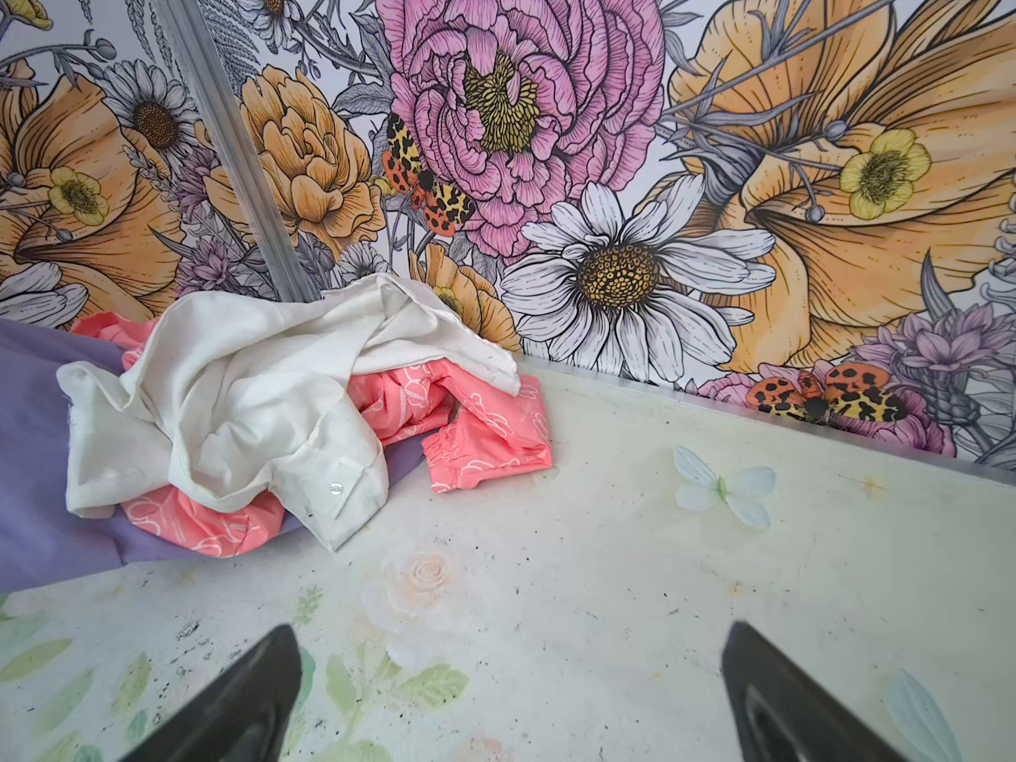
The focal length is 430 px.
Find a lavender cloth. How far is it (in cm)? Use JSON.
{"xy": [16, 509], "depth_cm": 30.4}
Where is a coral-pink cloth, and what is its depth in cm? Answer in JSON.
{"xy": [494, 442], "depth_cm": 45.9}
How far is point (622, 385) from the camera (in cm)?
58.5
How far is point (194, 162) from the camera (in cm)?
66.5
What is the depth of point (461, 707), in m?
0.324
